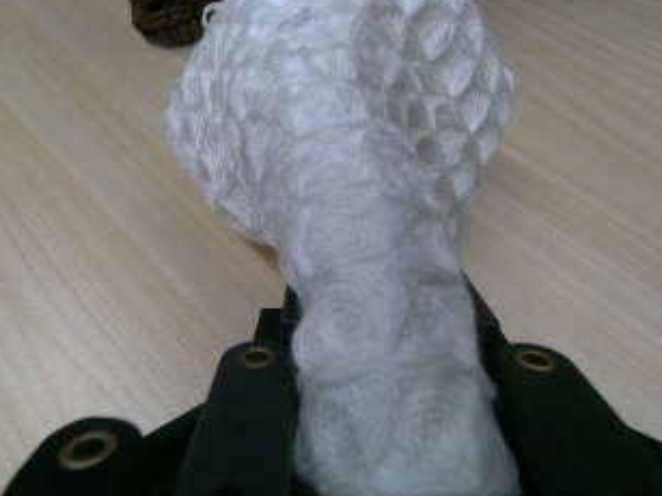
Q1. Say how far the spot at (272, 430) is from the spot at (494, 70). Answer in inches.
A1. 4 in

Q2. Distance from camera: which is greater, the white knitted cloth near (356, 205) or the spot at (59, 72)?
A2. the spot at (59, 72)

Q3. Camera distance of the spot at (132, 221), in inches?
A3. 6 in

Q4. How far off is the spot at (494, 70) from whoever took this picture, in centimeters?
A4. 11 cm

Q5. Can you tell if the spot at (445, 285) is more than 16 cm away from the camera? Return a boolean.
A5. false

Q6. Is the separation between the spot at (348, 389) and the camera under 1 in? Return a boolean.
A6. false

